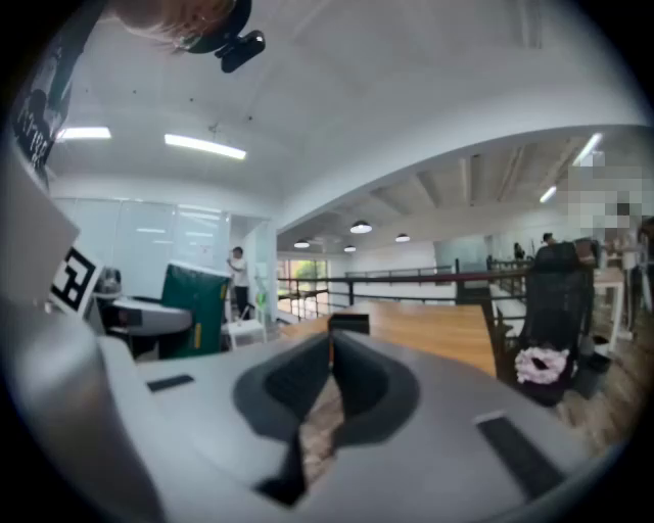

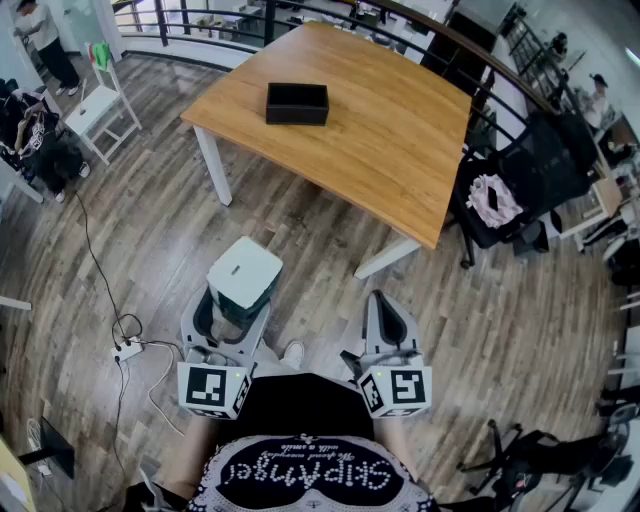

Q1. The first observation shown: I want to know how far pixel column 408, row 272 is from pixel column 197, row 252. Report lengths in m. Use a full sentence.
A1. Going straight from pixel column 408, row 272 to pixel column 197, row 252 covers 7.57 meters.

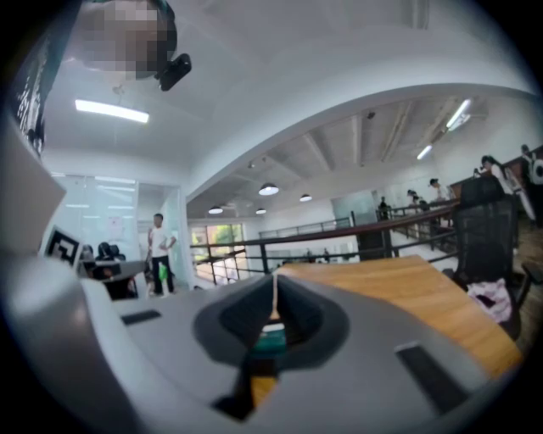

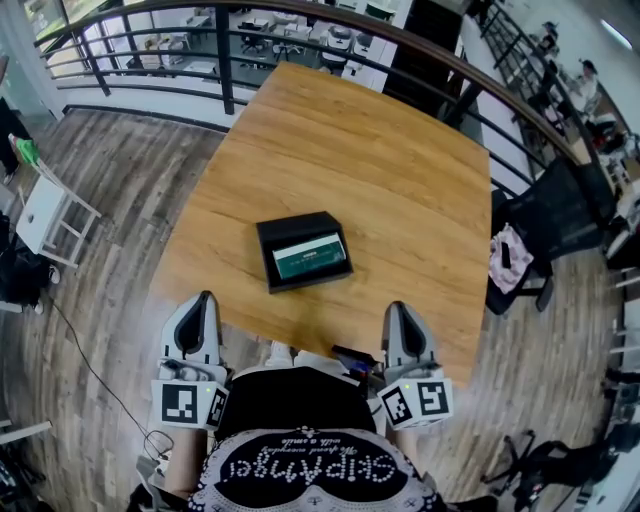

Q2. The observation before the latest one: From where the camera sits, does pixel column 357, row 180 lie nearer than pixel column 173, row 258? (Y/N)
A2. N

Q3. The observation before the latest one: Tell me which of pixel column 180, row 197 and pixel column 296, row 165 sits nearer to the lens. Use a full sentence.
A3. Measured from the camera, the closer of pixel column 180, row 197 and pixel column 296, row 165 is pixel column 180, row 197.

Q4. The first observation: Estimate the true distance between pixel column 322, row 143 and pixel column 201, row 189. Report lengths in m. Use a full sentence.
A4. In the real scene, pixel column 322, row 143 and pixel column 201, row 189 are separated by 2.66 meters, point to point.

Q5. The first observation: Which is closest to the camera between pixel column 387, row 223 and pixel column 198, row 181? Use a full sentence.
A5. Between pixel column 387, row 223 and pixel column 198, row 181, the one that comes first in depth is pixel column 198, row 181.

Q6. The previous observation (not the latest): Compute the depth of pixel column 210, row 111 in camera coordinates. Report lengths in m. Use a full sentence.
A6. The camera sees pixel column 210, row 111 at a depth of 2.18 meters.

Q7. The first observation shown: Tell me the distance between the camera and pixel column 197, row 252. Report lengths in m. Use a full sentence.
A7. The distance from the camera to pixel column 197, row 252 is 2.35 meters.

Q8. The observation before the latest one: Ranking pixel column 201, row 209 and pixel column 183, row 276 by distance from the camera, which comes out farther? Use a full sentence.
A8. Comparing pixel column 183, row 276 and pixel column 201, row 209, the more distant object is pixel column 201, row 209.

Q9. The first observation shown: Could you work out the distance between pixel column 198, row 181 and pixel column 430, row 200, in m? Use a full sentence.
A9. The estimated distance from pixel column 430, row 200 to pixel column 198, row 181 is 7.29 meters.

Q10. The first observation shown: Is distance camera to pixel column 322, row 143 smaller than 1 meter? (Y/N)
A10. N

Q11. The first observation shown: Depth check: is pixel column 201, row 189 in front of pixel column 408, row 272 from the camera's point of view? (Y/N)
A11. Y

